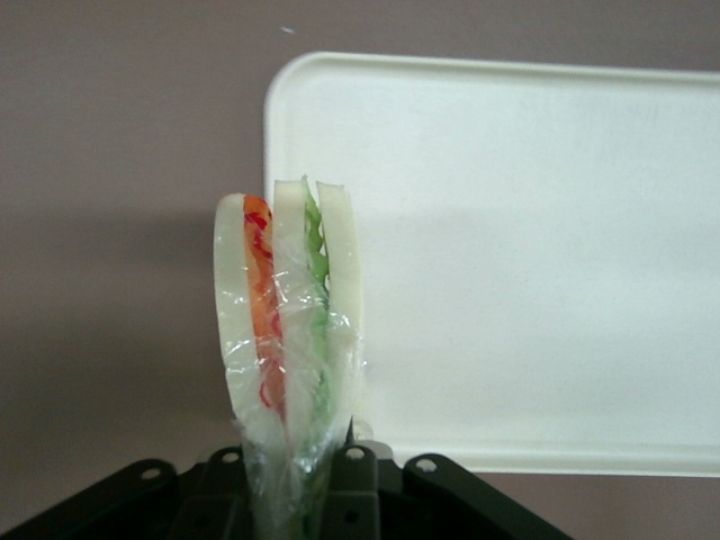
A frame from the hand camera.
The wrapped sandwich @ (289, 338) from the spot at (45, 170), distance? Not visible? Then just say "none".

234 millimetres

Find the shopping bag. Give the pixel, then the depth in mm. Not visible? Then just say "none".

none

